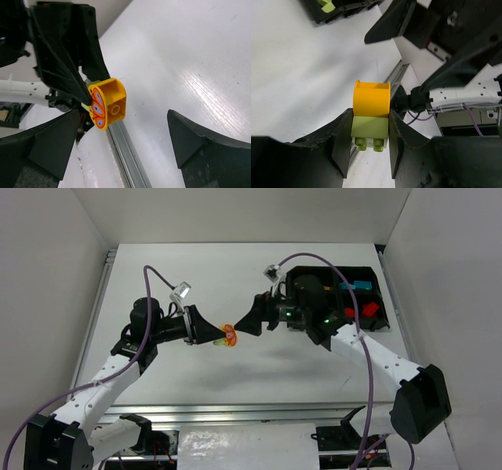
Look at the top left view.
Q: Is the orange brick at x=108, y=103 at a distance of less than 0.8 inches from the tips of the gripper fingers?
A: no
